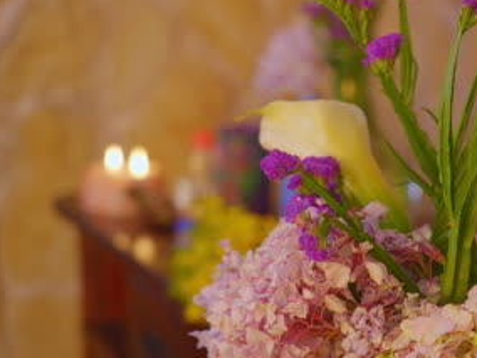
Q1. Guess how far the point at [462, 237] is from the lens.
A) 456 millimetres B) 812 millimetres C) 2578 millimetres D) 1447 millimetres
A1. B) 812 millimetres

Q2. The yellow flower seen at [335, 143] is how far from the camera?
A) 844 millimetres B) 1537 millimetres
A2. A) 844 millimetres

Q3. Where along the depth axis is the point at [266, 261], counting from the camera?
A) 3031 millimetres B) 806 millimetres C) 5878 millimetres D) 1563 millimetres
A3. B) 806 millimetres

